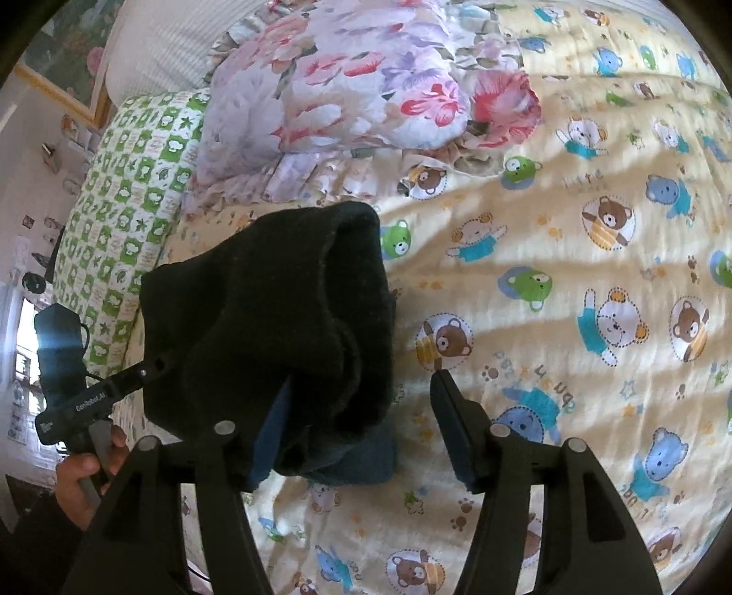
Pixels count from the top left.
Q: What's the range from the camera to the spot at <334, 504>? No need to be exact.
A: ~0.13 m
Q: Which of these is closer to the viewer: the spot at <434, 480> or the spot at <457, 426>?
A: the spot at <457, 426>
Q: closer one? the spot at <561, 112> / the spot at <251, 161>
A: the spot at <561, 112>
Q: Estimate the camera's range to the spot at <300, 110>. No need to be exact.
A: ~0.19 m
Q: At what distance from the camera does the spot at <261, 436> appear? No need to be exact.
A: ~0.07 m
